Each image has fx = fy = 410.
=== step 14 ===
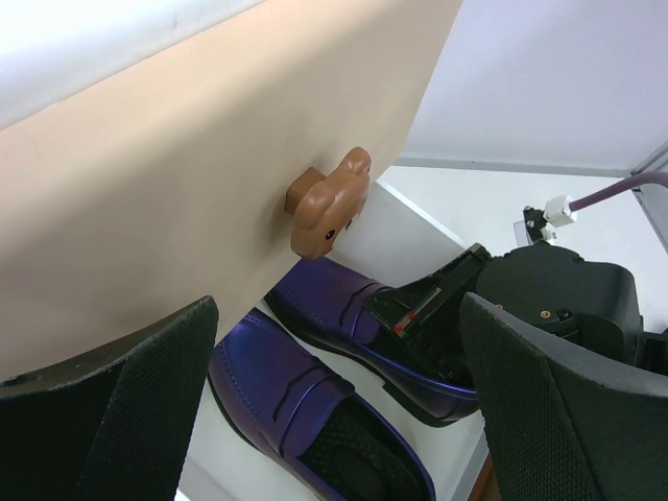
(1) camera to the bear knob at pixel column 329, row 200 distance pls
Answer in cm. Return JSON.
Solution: {"answer_cm": 19.1}
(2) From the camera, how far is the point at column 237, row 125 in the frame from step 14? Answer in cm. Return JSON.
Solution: {"answer_cm": 13.8}
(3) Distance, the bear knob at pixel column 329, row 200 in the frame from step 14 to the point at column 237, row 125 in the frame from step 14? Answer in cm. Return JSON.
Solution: {"answer_cm": 6.4}
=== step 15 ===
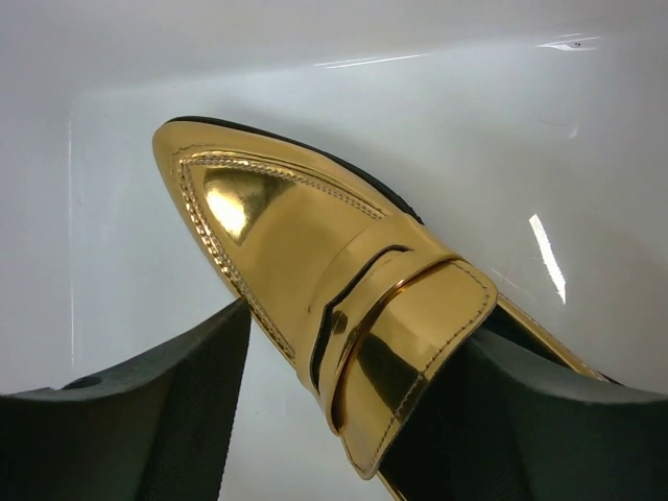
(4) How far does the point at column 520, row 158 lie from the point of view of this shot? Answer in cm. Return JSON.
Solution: {"answer_cm": 18.6}
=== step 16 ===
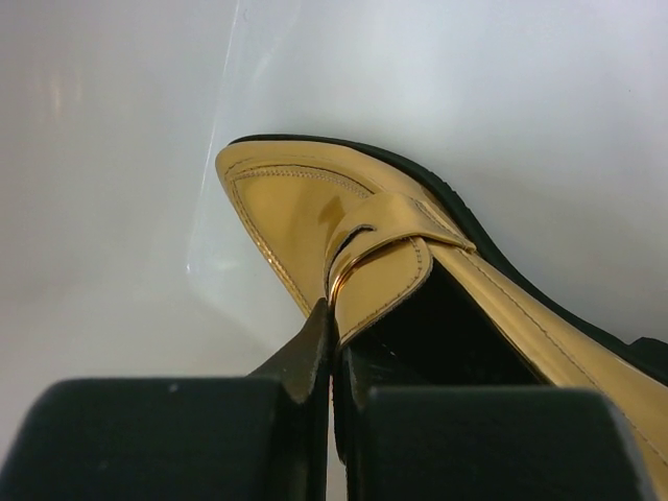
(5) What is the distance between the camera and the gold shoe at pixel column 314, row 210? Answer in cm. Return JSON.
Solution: {"answer_cm": 17.7}
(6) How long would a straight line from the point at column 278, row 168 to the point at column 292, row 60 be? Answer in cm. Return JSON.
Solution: {"answer_cm": 8.2}
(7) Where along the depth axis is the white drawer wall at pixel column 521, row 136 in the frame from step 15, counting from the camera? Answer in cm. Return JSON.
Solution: {"answer_cm": 18.5}
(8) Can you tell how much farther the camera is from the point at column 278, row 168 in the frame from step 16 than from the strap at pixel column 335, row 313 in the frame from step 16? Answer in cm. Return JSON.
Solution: {"answer_cm": 7.3}
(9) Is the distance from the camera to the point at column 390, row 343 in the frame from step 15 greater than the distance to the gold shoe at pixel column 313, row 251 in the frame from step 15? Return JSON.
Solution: {"answer": false}
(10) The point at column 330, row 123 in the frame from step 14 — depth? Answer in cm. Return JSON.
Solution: {"answer_cm": 20.1}
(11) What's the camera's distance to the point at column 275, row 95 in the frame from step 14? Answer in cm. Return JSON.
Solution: {"answer_cm": 14.7}
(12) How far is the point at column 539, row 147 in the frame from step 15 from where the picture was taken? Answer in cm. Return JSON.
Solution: {"answer_cm": 18.3}
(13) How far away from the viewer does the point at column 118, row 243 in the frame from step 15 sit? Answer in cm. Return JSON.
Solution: {"answer_cm": 25.7}
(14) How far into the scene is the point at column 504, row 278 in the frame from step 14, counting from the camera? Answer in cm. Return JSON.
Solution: {"answer_cm": 21.7}
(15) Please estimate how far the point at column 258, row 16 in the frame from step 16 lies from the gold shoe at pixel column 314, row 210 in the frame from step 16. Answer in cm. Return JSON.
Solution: {"answer_cm": 14.2}
